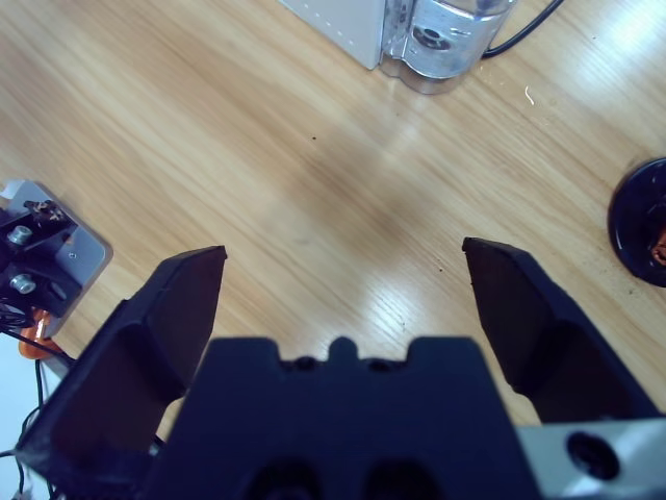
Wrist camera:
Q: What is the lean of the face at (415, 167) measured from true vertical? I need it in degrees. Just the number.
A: 90
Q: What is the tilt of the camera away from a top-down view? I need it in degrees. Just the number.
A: 5
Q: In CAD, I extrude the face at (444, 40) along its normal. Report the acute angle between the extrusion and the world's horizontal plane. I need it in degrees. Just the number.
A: 1
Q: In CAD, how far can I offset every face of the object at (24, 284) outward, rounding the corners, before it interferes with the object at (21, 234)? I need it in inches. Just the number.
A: 1.0
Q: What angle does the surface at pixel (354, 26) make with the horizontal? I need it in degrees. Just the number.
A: 90
